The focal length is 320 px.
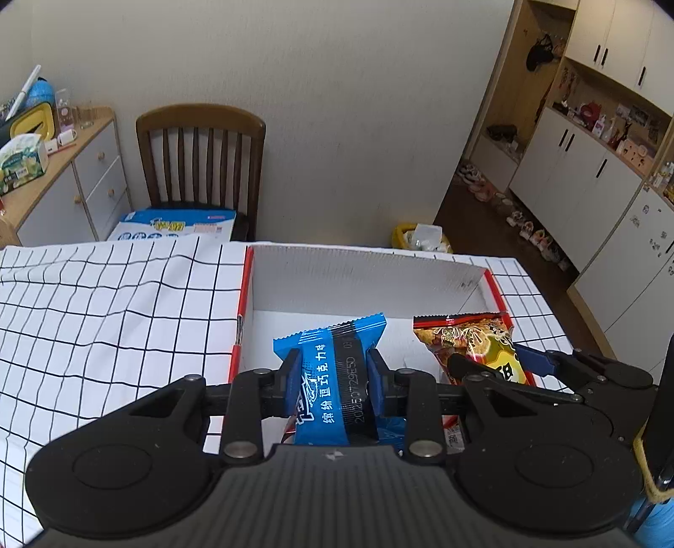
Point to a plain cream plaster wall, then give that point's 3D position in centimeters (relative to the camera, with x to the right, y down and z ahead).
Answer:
(337, 106), at (1.4, -56.1, 89.8)

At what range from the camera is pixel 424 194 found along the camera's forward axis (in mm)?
1231

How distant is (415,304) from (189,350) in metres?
0.276

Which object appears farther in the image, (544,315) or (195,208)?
(195,208)

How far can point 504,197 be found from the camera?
7.250ft

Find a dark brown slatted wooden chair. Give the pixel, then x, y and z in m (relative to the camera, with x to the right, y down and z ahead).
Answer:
[196,168], at (-0.458, -0.376, 0.934)

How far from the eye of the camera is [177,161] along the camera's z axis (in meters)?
0.903

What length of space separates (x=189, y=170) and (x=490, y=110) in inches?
102.94

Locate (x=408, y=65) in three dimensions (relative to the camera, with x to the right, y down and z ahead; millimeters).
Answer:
(240, -687, 811)

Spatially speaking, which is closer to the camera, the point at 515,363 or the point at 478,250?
the point at 515,363

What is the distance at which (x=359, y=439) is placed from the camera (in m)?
0.133

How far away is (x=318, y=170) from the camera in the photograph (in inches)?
42.17

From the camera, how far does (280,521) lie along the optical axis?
1.59 inches

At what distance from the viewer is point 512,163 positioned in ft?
7.014

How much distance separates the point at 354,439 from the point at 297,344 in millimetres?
56

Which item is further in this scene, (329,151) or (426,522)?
(329,151)

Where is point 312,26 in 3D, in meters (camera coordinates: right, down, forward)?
(-0.059, -0.729, 0.683)

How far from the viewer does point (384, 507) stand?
44 millimetres

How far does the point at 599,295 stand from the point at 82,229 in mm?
2464
